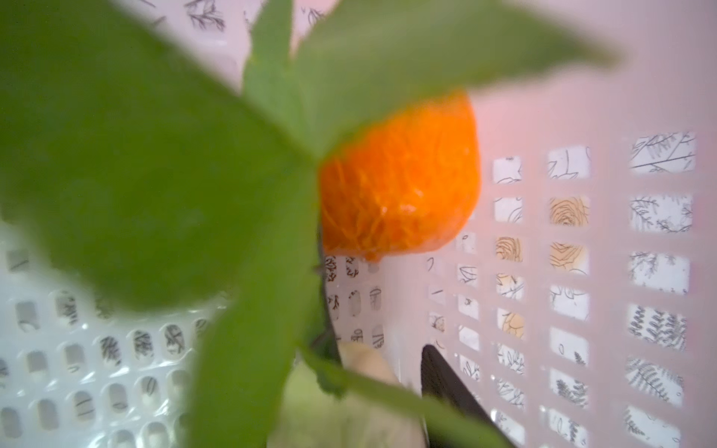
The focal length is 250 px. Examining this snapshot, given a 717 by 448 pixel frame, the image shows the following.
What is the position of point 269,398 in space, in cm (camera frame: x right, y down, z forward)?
(-2.5, 4.9, 7.2)

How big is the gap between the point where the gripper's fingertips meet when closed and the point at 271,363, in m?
0.030

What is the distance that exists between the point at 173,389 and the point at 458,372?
4.39 inches

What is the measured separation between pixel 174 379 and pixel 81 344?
0.031 m

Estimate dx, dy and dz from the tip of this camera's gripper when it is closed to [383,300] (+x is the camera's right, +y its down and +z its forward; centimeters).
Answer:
(1.4, -1.7, 1.5)

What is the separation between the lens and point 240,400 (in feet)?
0.240

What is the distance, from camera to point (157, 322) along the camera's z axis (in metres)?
0.090

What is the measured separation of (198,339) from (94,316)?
0.033 m

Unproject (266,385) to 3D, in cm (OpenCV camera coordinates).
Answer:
(-2.6, 4.6, 7.4)

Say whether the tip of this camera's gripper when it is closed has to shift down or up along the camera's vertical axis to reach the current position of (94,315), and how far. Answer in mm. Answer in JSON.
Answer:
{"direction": "up", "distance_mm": 20}

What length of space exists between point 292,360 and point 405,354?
0.056 meters

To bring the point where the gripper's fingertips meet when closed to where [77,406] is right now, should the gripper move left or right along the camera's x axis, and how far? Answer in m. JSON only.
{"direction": "left", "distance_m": 0.093}

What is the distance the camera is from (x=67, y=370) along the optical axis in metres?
0.084

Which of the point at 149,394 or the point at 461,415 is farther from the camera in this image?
the point at 149,394

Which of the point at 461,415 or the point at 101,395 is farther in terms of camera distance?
the point at 101,395

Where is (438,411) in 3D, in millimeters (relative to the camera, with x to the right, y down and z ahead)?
(24, 52, 72)

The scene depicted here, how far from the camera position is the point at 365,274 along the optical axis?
106 mm

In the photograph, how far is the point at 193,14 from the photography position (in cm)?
8.0

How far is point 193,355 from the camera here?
9.3 cm

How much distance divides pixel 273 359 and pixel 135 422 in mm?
60

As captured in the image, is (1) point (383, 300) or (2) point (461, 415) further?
(1) point (383, 300)

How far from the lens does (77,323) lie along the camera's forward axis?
3.31 inches

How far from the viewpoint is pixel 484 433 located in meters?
0.059

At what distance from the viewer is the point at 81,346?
0.279ft
